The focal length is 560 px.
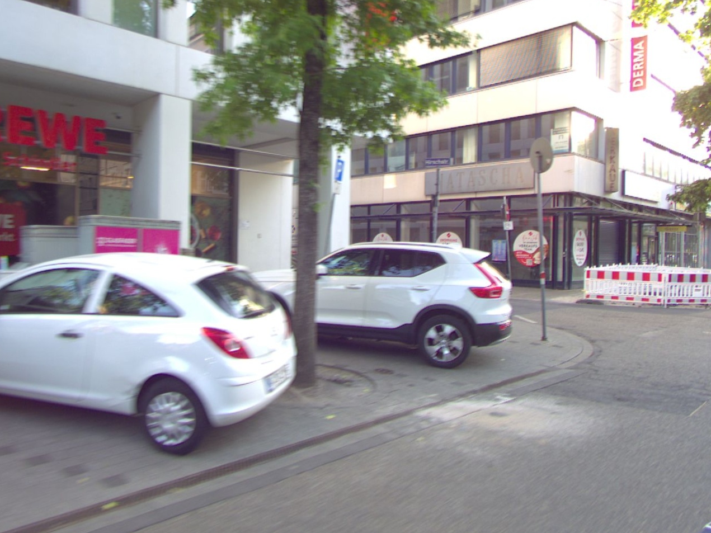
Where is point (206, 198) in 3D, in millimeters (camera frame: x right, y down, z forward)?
(-3728, -1647, 13510)

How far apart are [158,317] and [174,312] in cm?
15

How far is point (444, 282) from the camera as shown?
7.89 meters

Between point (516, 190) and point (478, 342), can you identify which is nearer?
point (478, 342)

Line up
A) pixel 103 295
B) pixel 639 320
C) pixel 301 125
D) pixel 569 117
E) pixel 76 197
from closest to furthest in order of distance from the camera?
1. pixel 103 295
2. pixel 301 125
3. pixel 76 197
4. pixel 639 320
5. pixel 569 117

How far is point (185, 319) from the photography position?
4262 mm

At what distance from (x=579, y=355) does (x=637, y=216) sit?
69.7 feet

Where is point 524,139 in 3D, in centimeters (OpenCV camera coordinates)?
(833, -612, 2908)

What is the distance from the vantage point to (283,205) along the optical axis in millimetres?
15150

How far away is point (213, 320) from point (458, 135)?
2489cm

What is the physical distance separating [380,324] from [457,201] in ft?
68.8

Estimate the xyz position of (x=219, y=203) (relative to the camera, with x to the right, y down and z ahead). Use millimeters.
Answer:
(-3475, -1541, 13799)

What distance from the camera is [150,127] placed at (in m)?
8.82

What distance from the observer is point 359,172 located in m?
28.9

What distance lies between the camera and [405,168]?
26.9 m

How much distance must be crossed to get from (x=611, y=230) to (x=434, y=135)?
27.9ft

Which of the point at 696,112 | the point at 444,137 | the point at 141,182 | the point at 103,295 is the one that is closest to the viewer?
the point at 103,295

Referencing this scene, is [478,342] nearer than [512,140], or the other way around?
[478,342]

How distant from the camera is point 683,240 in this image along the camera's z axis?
34318 millimetres

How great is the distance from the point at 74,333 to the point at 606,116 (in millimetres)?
23942

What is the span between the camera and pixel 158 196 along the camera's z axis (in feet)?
28.4

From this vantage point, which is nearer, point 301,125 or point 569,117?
point 301,125

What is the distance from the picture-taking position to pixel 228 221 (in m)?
14.1
